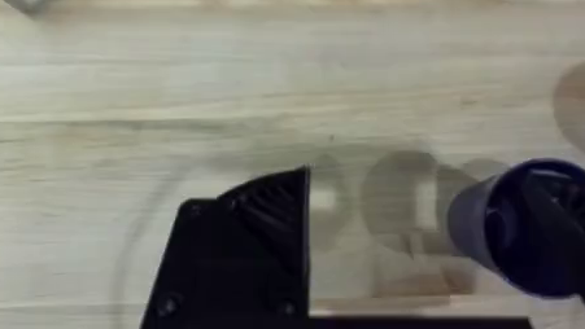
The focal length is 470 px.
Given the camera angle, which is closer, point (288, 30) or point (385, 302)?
point (385, 302)

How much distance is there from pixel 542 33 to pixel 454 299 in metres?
0.22

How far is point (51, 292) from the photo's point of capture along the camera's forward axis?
0.36 meters

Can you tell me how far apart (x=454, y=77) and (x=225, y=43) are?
0.19 meters

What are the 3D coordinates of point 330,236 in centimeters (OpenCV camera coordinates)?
(2.9, 5.4, 35.8)

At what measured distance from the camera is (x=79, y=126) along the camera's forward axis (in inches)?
14.83

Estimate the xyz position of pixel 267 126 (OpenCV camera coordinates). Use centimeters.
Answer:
(-1.9, -3.0, 37.1)

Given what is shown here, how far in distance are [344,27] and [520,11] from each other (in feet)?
0.47

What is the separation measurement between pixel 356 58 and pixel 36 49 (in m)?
0.26

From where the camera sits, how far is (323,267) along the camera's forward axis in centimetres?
35.6

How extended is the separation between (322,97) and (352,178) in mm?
68

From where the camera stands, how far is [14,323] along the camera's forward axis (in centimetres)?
36.0

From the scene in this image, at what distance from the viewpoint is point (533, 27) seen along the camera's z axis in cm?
37.2

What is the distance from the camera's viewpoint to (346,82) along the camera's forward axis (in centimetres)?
37.2

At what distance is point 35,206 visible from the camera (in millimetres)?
370

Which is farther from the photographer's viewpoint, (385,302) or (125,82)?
(125,82)

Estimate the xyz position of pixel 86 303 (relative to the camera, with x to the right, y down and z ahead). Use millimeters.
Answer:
(-152, 103, 359)

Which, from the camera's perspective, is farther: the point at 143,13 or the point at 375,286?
the point at 143,13

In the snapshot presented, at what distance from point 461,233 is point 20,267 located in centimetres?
32.2

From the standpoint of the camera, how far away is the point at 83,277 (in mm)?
362

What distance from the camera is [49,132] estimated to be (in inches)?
14.84
